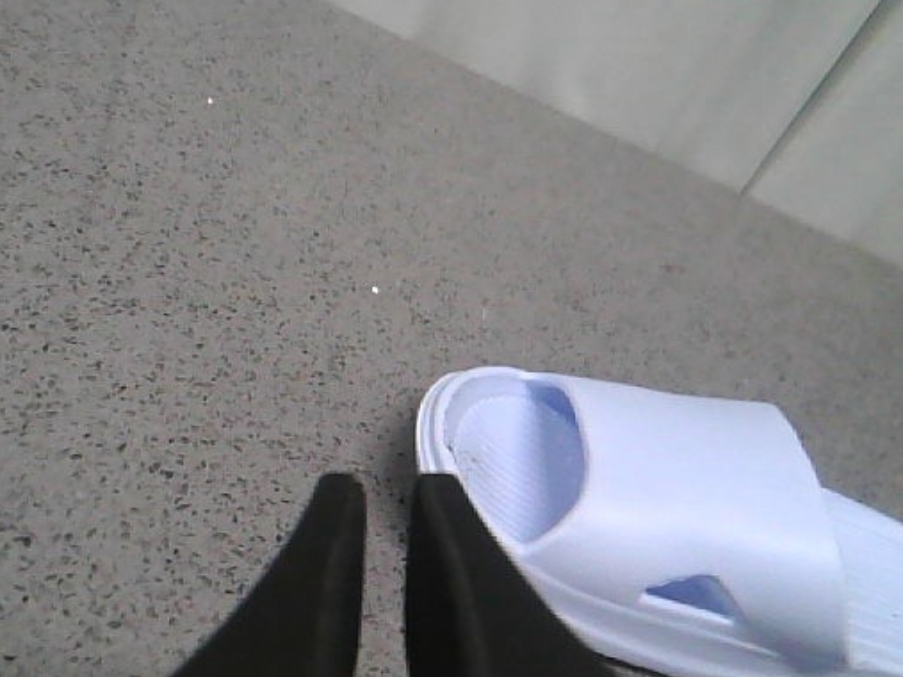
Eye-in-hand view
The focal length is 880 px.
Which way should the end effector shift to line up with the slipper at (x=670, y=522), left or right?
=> right
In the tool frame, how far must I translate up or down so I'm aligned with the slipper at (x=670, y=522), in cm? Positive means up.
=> -8.1
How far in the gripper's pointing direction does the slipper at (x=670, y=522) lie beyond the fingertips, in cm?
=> 11.6
